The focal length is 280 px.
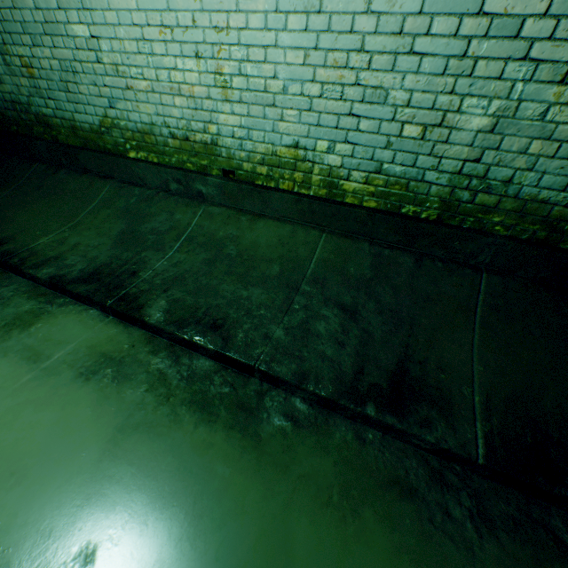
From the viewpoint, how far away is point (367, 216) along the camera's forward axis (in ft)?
7.72

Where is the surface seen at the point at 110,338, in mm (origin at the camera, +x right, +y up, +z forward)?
(-1235, -389, 2021)

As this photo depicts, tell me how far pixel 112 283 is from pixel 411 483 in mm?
2425

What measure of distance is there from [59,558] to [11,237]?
2.86 metres

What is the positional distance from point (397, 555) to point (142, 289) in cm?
221

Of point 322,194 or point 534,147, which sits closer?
point 534,147

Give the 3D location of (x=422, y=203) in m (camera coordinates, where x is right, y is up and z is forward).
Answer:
(1.09, 0.63, 2.24)

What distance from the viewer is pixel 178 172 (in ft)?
9.50

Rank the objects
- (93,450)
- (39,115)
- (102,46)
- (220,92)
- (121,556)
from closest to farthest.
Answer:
(121,556) → (93,450) → (220,92) → (102,46) → (39,115)

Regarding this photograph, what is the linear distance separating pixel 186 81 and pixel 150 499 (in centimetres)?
299

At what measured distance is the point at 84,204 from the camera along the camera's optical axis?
10.2ft

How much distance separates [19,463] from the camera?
4.51 feet

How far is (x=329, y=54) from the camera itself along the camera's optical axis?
6.44 ft

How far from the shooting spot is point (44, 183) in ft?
11.1

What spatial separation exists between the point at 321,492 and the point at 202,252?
198 cm

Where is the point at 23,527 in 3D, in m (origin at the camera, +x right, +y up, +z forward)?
(-1.09, -1.02, 1.19)

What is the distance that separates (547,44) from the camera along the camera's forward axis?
5.10ft

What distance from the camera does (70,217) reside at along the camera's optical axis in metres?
3.01

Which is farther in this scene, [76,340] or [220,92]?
[220,92]

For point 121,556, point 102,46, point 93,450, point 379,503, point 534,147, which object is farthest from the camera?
point 102,46

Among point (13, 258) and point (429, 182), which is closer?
point (429, 182)

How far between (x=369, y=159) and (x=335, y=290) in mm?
1058

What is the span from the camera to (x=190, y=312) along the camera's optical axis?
209 centimetres
